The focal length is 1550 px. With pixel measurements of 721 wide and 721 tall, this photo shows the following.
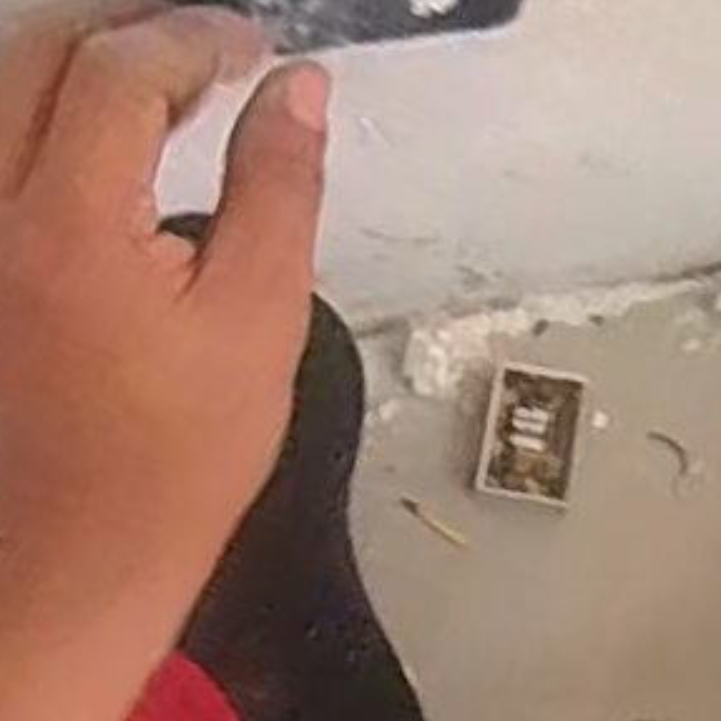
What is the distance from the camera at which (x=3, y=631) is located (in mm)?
352

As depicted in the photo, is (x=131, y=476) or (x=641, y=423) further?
(x=641, y=423)

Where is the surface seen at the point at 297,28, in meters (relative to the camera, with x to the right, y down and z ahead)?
(-0.017, -0.090, 0.419)

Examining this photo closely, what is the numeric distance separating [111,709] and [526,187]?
0.251 metres

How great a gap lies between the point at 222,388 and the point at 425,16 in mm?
131

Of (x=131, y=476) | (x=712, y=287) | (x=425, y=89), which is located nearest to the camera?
(x=131, y=476)

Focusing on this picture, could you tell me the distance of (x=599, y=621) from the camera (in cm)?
60.1

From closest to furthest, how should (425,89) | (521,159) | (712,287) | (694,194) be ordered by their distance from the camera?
(425,89), (521,159), (694,194), (712,287)

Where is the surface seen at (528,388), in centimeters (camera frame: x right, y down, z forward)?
(6.6, 1.1, 61.2)

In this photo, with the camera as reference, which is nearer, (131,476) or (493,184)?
(131,476)

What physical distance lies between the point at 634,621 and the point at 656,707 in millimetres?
33

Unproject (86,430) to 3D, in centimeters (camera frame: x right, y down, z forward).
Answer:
(-6.0, 1.5, 34.6)

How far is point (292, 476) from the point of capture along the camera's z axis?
0.549 metres

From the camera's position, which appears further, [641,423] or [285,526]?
[641,423]

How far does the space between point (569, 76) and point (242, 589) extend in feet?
0.692

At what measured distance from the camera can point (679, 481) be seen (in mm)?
617

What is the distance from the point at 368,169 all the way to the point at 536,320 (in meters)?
0.162

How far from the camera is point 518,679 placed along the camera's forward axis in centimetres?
59.2

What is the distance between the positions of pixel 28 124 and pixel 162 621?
4.68 inches

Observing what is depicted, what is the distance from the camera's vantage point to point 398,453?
24.29 inches

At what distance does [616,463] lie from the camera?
0.619 metres

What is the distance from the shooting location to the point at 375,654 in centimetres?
55.4

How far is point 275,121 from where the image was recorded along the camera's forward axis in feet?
1.218
